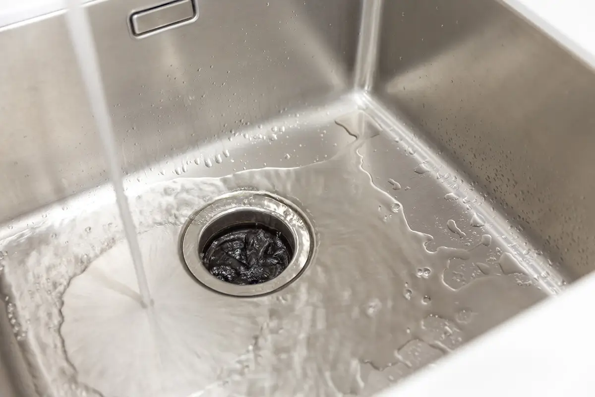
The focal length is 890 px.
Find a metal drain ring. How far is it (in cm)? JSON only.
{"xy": [247, 216], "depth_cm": 78.0}
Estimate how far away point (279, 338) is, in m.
0.700
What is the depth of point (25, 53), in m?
0.679
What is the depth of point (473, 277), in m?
0.732
